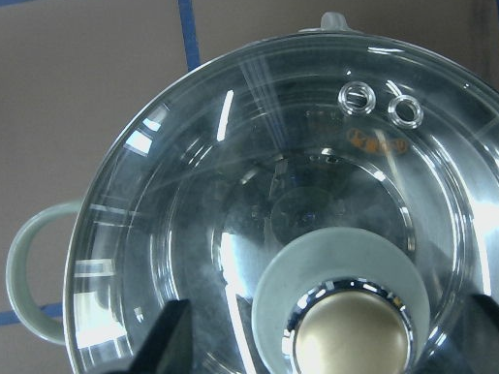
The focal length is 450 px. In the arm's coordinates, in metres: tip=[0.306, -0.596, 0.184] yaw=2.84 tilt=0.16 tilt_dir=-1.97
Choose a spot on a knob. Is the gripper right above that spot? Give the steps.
Knob: at (352, 339)
Where the gripper would land: (324, 306)
Offset right in the image ≈ 0.008 m
Offset up in the image ≈ -0.004 m
Image right, in the arm's axes = (cos(yaw), sin(yaw)) = (cos(2.84), sin(2.84)) = (-0.955, 0.297)
Image up, in the arm's axes = (-sin(yaw), cos(yaw)) = (-0.297, -0.955)
Move = offset right · image right + offset up · image up = 0.008 · (-0.955, 0.297) + (-0.004) · (-0.297, -0.955) = (-0.006, 0.006) m
New position = tip + move = (0.306, -0.596) + (-0.006, 0.006) = (0.300, -0.590) m
Length of the move = √((-0.006)² + 0.006²) = 0.008 m
Lined up (within 0.02 m)? 0.008 < 0.02, so yes
